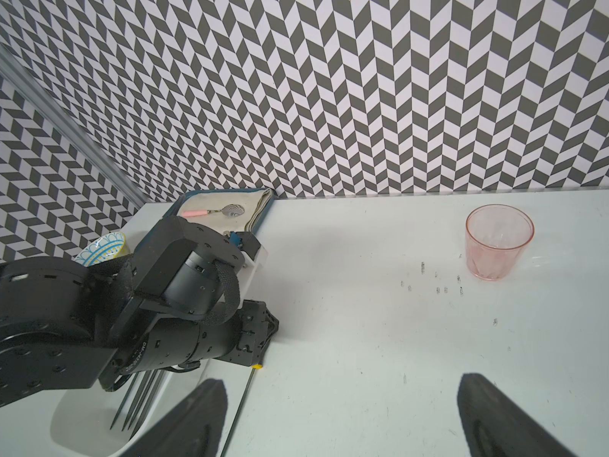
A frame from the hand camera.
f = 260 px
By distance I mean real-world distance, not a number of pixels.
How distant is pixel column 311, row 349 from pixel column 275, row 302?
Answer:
roughly 101mm
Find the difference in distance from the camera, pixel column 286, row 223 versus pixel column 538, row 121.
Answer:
roughly 184mm
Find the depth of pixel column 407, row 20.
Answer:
roughly 343mm
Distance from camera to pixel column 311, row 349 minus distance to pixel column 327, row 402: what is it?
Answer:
roughly 48mm
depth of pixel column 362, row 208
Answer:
roughly 514mm
